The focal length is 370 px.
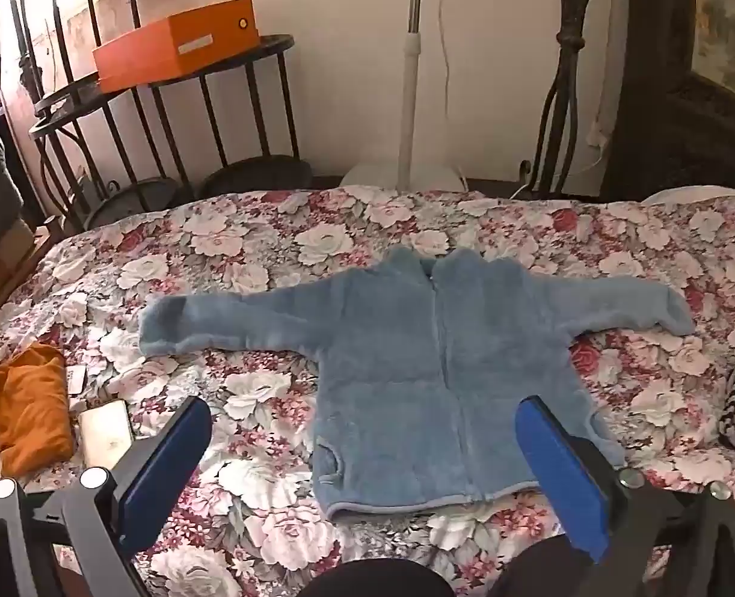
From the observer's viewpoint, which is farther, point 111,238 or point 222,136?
point 222,136

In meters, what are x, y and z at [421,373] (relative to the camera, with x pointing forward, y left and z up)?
(0.477, -0.071, -0.098)

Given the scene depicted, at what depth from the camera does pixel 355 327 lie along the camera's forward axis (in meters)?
0.53

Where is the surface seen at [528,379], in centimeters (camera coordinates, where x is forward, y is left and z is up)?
(44.8, -21.3, -10.6)

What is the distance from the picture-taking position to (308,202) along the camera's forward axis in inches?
27.83

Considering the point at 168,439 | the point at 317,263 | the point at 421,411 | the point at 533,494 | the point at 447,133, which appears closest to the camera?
the point at 168,439

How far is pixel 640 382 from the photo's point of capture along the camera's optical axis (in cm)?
42.3

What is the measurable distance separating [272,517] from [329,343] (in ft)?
0.82

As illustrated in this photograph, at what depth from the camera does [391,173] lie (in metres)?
1.03

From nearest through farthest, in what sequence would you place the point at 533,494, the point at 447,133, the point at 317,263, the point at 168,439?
the point at 168,439
the point at 533,494
the point at 317,263
the point at 447,133

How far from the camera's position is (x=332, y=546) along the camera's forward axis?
308mm

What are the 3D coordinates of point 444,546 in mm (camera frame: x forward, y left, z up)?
(287, -73, -233)

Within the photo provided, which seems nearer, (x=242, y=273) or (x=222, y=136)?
(x=242, y=273)

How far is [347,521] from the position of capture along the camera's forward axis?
1.046ft

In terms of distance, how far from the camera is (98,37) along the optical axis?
706mm

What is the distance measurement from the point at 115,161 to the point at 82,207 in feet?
0.67

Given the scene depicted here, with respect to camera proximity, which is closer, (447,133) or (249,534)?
(249,534)

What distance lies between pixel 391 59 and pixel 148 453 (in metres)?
1.05

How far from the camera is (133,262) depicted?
59.4 cm

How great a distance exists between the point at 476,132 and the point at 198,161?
0.89 m

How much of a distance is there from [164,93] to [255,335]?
92.0 centimetres

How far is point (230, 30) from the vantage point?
52.4 cm

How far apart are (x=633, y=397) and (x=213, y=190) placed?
3.607 feet
